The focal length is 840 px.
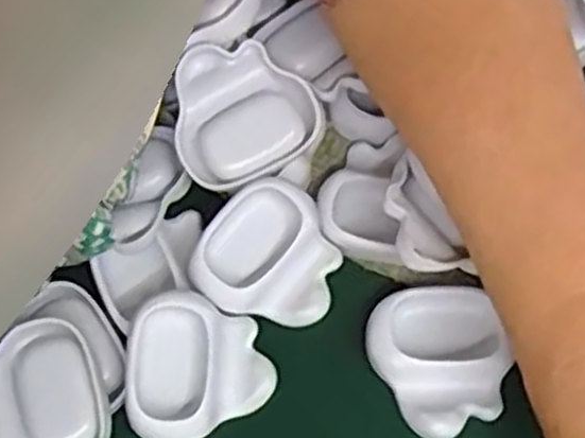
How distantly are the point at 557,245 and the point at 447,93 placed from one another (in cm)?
6.9

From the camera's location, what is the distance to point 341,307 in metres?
0.368

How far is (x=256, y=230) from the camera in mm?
361

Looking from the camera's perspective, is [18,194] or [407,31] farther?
[407,31]

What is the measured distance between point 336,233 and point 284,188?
0.031m

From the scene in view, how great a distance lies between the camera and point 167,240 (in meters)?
0.376

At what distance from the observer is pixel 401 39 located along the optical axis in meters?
0.327

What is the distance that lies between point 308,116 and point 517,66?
96 millimetres

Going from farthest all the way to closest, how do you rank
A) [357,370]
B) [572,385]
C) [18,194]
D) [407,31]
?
[357,370] → [407,31] → [572,385] → [18,194]

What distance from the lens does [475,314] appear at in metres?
0.361

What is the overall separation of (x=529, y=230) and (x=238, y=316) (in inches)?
4.95

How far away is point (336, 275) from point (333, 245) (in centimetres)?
1.3

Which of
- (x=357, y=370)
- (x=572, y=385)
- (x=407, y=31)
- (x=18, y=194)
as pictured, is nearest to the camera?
(x=18, y=194)

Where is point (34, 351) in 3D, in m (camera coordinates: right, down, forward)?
(-0.107, 0.055, 0.341)

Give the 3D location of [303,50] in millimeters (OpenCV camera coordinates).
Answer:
(5, -76, 382)

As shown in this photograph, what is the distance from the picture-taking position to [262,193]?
0.365 meters

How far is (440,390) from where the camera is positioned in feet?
1.132

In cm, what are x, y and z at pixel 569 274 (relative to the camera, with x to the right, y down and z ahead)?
(9.8, 2.0, 29.9)

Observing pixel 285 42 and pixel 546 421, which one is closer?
pixel 546 421

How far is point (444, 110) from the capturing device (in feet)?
1.043

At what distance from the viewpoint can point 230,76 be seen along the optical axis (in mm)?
372

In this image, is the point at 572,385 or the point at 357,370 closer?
the point at 572,385

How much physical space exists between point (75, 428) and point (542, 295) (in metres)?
0.187
